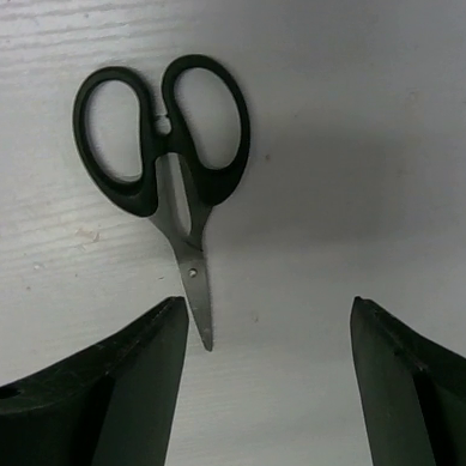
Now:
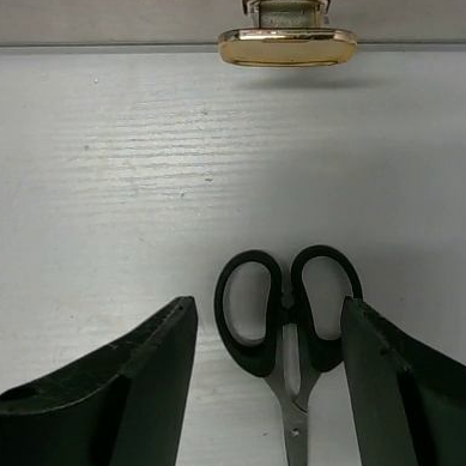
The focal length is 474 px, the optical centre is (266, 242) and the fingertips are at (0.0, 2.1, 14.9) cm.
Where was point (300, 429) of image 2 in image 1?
[197, 268]
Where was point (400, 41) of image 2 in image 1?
out of view
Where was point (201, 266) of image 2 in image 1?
[51, 93]
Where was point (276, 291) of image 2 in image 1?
[148, 115]
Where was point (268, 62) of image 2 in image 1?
out of view
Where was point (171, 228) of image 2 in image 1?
[5, 44]
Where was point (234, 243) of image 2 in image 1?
[86, 58]
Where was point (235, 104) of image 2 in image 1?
out of view
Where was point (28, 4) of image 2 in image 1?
out of view
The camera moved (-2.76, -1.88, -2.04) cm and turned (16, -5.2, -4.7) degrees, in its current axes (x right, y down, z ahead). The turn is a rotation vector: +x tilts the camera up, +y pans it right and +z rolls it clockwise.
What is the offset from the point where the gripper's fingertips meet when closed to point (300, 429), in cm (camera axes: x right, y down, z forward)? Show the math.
Match in image 1: (197, 268)
Lens distortion: small
With the camera's turn undone = (197, 268) rotated by (-16, 5.2, 4.7) degrees = (231, 401)
Shift in x = 231 - 300 = -69 px
Pixels from centre = 231 - 266 = -35 px
Depth = (focal length * move right - pixels from centre * move ahead) / shift = (474 * (-2.76) - (-35) * (-2.04)) / (-69) = (-1308.24 - 71.4) / (-69) = -1379.64 / (-69) = 20.0 cm
Right of the camera = (x - centre x) * depth / focal length = (300 - 266) * 20.0 / 474 = 1.4 cm
Down from the camera = (y - centre y) * depth / focal length = (429 - 242) * 20.0 / 474 = 7.9 cm
Offset = (right, down, depth) - fingertips = (1.4, 7.9, 20.0) - (0.0, 2.1, 14.9) = (1.4, 5.8, 5.1) cm
Between the fingers? no
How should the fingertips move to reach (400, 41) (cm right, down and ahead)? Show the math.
Match in image 1: out of view, so can't triangulate
Depth by eye ≈ 18.0 cm
Right of the camera = (x - centre x) * depth / focal length = (400 - 266) * 18.0 / 474 = 5.1 cm
Down from the camera = (y - centre y) * depth / focal length = (41 - 242) * 18.0 / 474 = -7.6 cm
Offset = (right, down, depth) - fingertips = (5.1, -7.6, 18.0) - (0.0, 2.1, 14.9) = (5.1, -9.7, 3.1) cm
Between the fingers? no
